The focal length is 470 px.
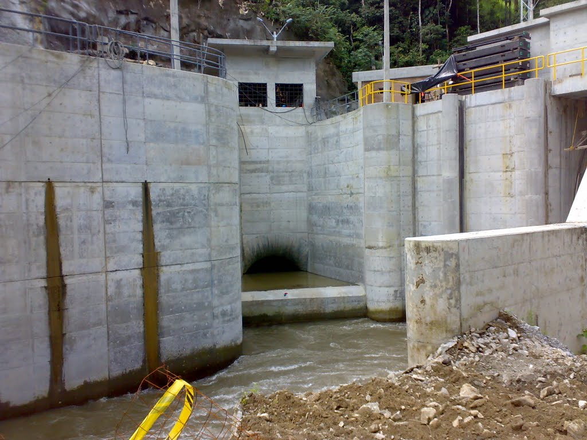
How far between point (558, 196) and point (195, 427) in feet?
38.7

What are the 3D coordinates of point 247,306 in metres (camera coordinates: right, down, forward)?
(-1.48, 2.80, 15.38)

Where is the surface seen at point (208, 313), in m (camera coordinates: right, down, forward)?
(-2.01, 2.21, 11.16)

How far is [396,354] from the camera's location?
41.7ft

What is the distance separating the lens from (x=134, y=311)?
1012cm

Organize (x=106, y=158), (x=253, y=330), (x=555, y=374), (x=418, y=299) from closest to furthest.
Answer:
(x=555, y=374) → (x=418, y=299) → (x=106, y=158) → (x=253, y=330)

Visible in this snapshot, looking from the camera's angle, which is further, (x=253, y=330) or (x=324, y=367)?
(x=253, y=330)

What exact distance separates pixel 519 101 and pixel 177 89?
377 inches

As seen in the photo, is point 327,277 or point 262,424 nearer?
point 262,424

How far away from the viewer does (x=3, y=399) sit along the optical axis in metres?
8.60

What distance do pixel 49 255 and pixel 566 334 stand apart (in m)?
10.3

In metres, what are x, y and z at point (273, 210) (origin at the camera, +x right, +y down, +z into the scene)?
(-0.83, -0.40, 19.91)

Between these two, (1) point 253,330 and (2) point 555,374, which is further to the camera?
(1) point 253,330

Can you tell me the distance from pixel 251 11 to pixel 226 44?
664 cm

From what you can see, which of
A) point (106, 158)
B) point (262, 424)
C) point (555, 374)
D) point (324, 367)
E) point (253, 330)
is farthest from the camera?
point (253, 330)

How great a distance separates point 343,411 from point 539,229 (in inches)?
232

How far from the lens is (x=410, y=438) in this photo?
508 centimetres

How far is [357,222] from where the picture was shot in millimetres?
16859

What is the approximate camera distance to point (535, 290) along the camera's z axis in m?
8.79

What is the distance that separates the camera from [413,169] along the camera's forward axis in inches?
632

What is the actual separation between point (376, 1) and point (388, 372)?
101 ft

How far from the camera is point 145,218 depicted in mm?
10305

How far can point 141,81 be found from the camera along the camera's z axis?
33.7 feet
